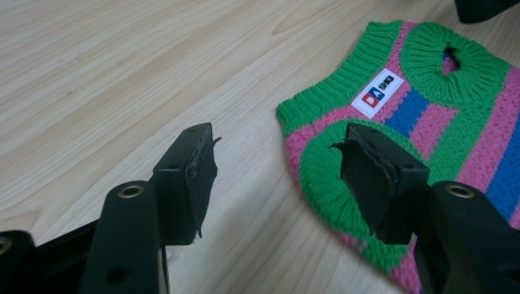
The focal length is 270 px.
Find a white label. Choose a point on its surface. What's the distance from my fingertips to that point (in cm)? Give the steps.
Where the fingertips would meet: pixel (283, 151), depth: about 11.2 cm
White label: pixel (373, 98), depth: about 16.6 cm
Ahead = object depth - fingertip depth = 16.6 - 11.2 = 5.4 cm
Right of the fingertips: about 6.1 cm
Down from the fingertips: about -3.2 cm
Distance = sqrt(ahead^2 + right^2 + down^2) = sqrt(5.4^2 + 6.1^2 + (-3.2)^2) = 8.8 cm
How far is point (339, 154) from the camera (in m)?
0.148
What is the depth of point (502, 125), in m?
0.154
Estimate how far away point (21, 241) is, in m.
0.059
